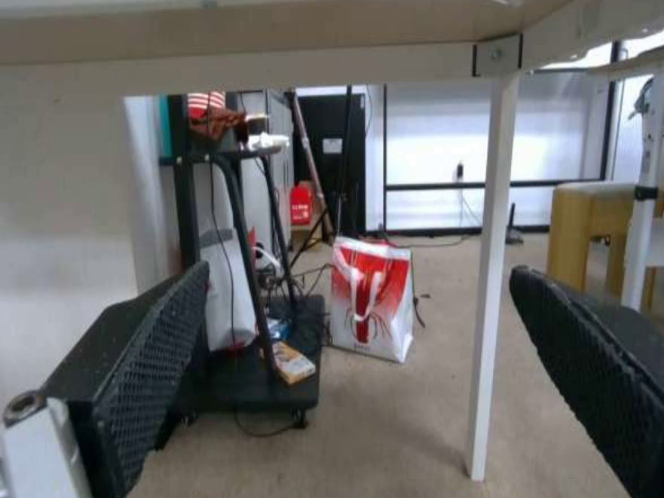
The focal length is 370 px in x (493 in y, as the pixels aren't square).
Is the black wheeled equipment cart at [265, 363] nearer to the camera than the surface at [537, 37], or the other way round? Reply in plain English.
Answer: Looking at the surface at [537, 37] and the black wheeled equipment cart at [265, 363], what sits nearer the lens is the surface at [537, 37].
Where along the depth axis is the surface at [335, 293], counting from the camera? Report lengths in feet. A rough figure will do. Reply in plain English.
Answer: The picture puts the surface at [335, 293] at a depth of 5 feet.
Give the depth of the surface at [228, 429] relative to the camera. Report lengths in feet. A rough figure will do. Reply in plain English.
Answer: Looking through the camera, the surface at [228, 429] is about 3 feet away.
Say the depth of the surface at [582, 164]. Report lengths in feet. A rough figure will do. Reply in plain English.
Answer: Measured from the camera, the surface at [582, 164] is 9 feet away.
